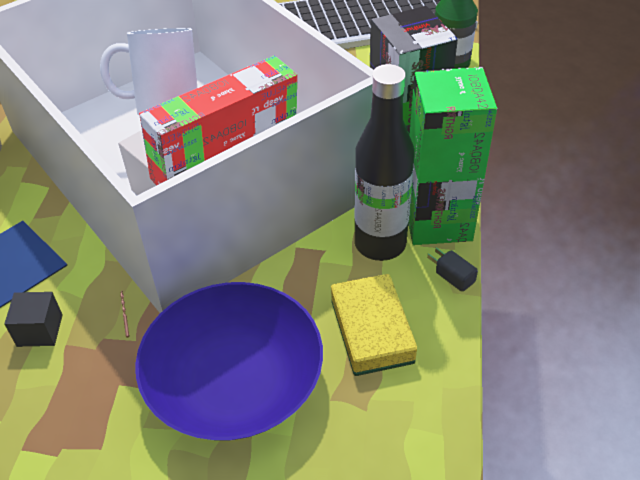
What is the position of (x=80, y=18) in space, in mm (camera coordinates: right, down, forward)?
(-307, -284, 997)

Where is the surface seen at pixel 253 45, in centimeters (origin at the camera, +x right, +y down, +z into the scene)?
(-8.6, -25.1, 100.4)

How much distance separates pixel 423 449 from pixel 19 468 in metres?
0.372

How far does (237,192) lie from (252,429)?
0.761 ft

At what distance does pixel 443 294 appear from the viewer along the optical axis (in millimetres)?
840

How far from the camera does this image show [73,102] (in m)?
1.064

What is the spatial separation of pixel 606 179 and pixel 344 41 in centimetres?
105.7

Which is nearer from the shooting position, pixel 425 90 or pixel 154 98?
pixel 425 90

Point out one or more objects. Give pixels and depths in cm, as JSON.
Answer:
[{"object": "box", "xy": [449, 153], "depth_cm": 78.7}, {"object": "plug", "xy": [455, 269], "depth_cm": 83.1}]

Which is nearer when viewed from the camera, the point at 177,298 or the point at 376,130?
the point at 376,130

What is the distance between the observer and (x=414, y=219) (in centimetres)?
85.9

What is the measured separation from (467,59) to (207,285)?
517mm

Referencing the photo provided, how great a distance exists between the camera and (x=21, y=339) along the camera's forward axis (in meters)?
0.797

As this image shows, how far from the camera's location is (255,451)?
72.2 cm

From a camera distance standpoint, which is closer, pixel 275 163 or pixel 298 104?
pixel 275 163

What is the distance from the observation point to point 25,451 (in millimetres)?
727

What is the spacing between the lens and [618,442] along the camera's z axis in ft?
4.805

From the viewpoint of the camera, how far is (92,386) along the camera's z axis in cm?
77.3
